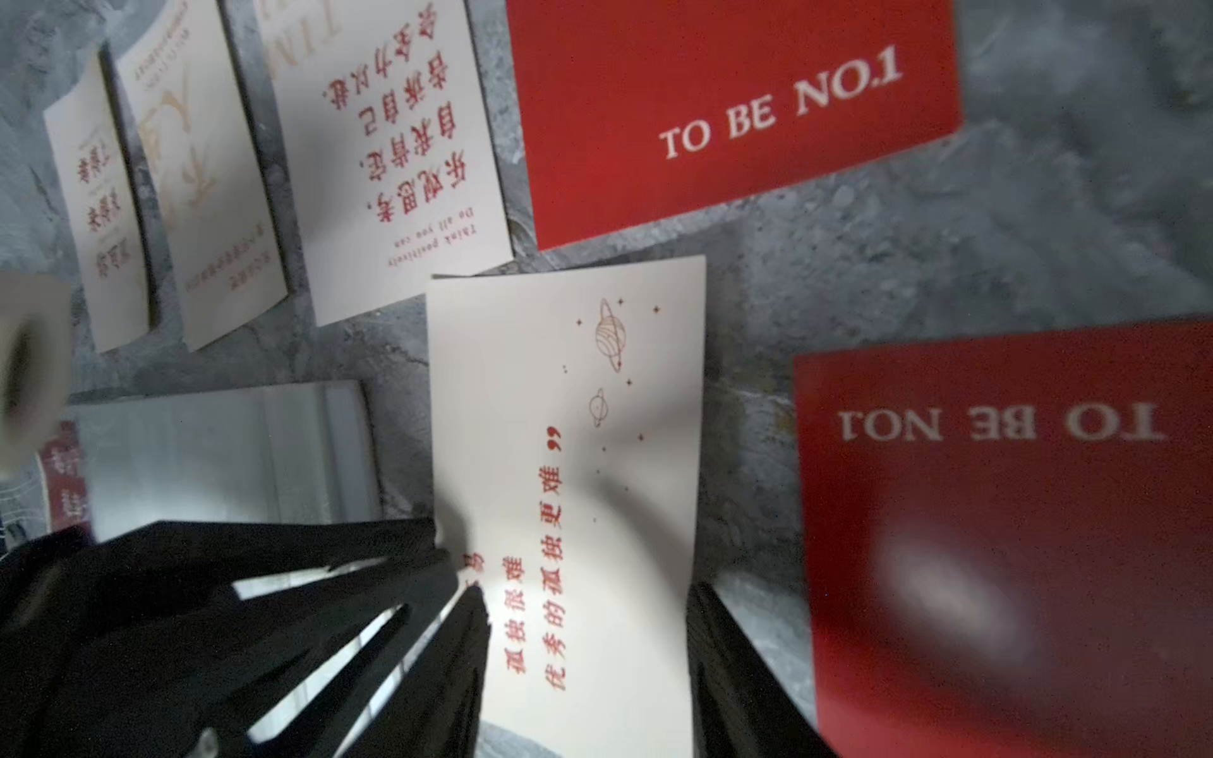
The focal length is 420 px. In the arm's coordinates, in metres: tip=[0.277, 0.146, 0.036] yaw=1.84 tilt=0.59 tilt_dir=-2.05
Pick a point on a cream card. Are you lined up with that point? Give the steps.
Cream card: at (174, 72)
Where the gripper would land: (634, 556)
Offset right in the picture ~ -0.231 m
Offset up in the picture ~ 0.175 m
Picture right, in the arm's axes = (cos(yaw), sin(yaw)) = (cos(1.84), sin(1.84)) = (-0.266, 0.964)
Picture up, in the arm's axes = (-sin(yaw), cos(yaw)) = (-0.964, -0.266)
Move = offset right * picture right + offset up * picture up = -0.231 * (-0.266, 0.964) + 0.175 * (-0.964, -0.266) = (-0.107, -0.269) m
Target = tip + move = (0.277, 0.146) + (-0.107, -0.269) = (0.170, -0.123) m
Length of the move = sqrt((-0.107)**2 + (-0.269)**2) = 0.289 m
Lined up (within 0.02 m)? 0.289 >= 0.02, so no
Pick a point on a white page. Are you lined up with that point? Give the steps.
White page: at (537, 380)
Where the gripper would land: (634, 556)
Offset right in the picture ~ -0.031 m
Offset up in the picture ~ 0.045 m
Picture right, in the arm's axes = (cos(yaw), sin(yaw)) = (cos(1.84), sin(1.84)) = (-0.266, 0.964)
Picture up, in the arm's axes = (-sin(yaw), cos(yaw)) = (-0.964, -0.266)
Move = offset right * picture right + offset up * picture up = -0.031 * (-0.266, 0.964) + 0.045 * (-0.964, -0.266) = (-0.035, -0.042) m
Target = tip + move = (0.277, 0.146) + (-0.035, -0.042) = (0.242, 0.104) m
Length of the move = sqrt((-0.035)**2 + (-0.042)**2) = 0.055 m
Lined up (within 0.02 m)? 0.055 >= 0.02, so no
